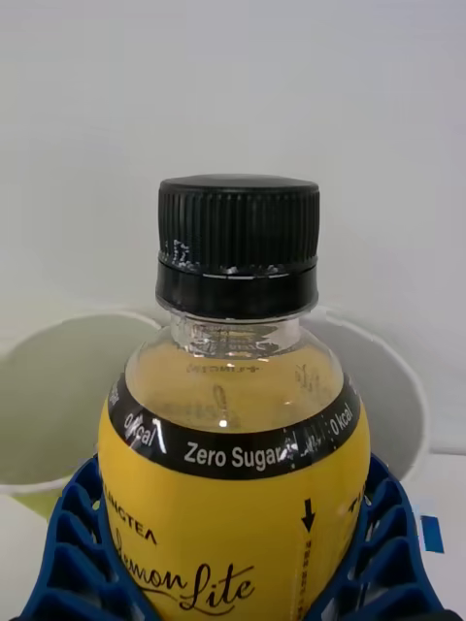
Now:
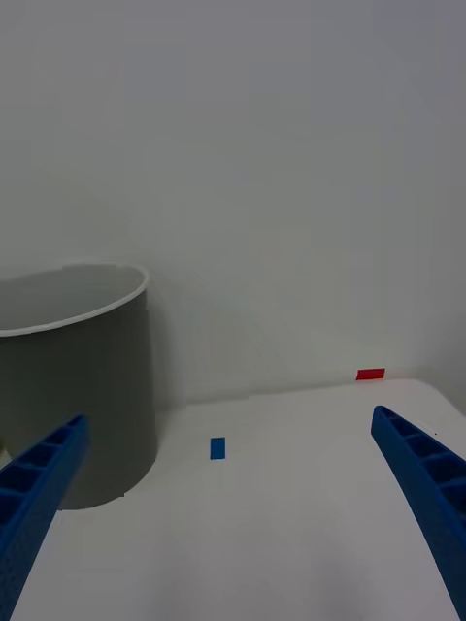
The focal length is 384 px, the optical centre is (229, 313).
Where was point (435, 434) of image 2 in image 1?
out of view
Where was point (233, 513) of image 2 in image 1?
out of view
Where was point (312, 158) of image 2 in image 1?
out of view
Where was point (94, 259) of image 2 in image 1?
[322, 314]
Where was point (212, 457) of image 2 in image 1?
[428, 549]
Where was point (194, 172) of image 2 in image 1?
out of view
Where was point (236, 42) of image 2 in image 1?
out of view
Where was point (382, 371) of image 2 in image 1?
out of view
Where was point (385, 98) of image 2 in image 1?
out of view
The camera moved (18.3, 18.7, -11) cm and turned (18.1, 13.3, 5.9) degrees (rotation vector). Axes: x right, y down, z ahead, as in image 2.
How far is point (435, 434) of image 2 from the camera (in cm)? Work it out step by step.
In image 1: out of view, so can't triangulate
Depth ≈ 47.9 cm
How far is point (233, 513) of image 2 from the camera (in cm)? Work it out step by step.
In image 1: out of view, so can't triangulate
Depth ≈ 39.4 cm
